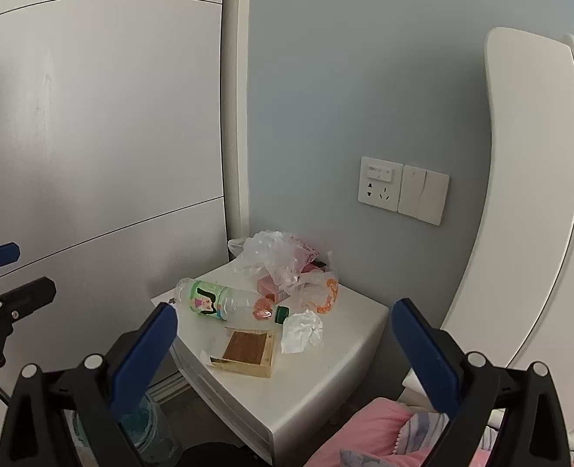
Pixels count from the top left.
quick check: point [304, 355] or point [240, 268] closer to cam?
point [304, 355]
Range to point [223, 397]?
about 391 mm
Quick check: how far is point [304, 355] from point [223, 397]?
about 165 mm
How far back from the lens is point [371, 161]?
about 449 mm
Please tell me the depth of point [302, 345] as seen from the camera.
about 384 mm
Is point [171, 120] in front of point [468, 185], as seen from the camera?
no
